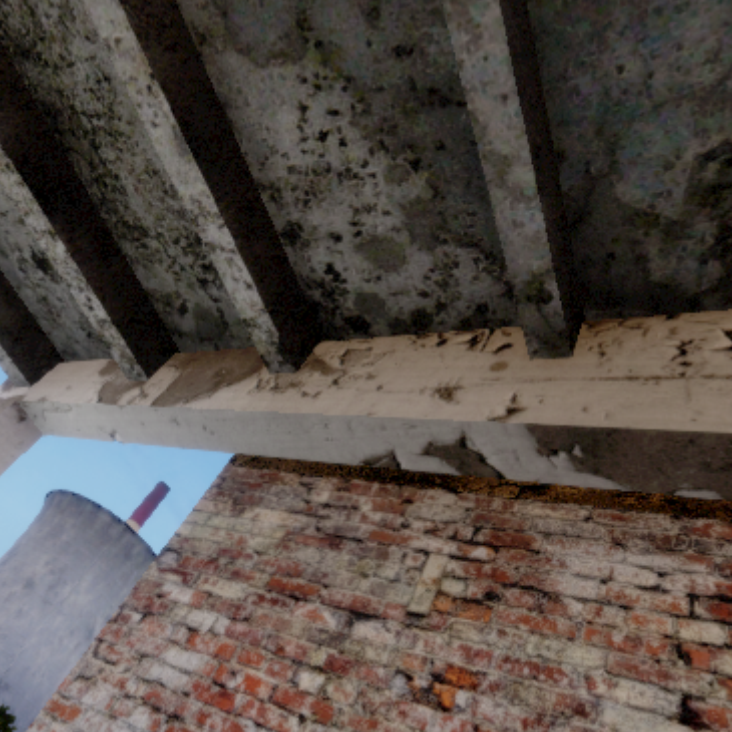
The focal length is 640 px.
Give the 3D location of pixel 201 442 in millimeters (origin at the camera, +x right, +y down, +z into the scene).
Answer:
(-866, 396, 3311)

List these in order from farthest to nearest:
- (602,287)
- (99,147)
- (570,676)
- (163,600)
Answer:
(163,600)
(99,147)
(602,287)
(570,676)

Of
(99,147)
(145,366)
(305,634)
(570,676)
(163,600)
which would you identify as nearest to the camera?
(570,676)

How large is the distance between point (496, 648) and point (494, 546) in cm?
47

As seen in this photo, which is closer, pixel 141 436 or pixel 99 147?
pixel 99 147

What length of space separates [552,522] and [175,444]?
1948mm

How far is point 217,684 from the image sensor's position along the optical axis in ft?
8.99

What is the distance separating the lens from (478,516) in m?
3.03

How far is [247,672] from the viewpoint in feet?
9.00

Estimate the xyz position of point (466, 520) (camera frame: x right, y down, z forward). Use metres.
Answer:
(0.46, 0.72, 3.03)

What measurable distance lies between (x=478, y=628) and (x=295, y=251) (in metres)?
1.80

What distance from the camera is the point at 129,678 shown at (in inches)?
114

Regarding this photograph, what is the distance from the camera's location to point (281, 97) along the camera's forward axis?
8.30ft

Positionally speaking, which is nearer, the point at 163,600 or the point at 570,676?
the point at 570,676

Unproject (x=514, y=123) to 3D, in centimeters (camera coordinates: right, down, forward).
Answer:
(46, -76, 203)

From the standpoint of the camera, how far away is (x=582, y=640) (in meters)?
2.42

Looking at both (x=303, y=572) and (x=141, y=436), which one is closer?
(x=303, y=572)

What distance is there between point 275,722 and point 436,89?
2482mm

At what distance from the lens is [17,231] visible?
3.56 metres

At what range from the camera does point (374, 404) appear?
268cm

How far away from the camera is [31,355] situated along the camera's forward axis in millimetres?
4011

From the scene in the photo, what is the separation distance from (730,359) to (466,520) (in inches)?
52.3

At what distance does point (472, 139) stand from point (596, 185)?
1.57ft
